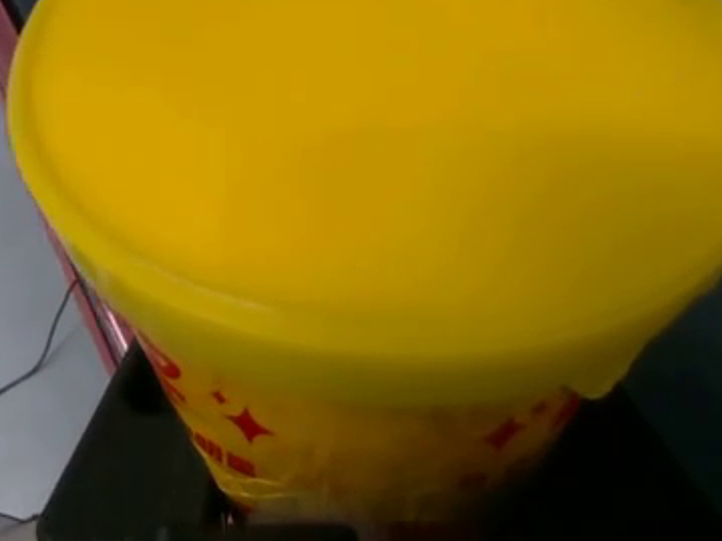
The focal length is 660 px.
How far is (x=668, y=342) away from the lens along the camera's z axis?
0.31m

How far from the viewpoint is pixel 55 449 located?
1071mm

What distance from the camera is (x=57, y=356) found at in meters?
1.16

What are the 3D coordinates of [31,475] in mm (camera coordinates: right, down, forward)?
(-545, 340, 1044)

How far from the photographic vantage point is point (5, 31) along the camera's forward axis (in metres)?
0.40

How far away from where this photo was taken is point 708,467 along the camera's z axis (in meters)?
0.28

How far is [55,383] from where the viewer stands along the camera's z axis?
1.13 m

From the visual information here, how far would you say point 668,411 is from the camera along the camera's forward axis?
11.50 inches

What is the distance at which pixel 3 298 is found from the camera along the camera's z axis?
1190 mm

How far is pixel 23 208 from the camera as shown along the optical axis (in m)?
1.30
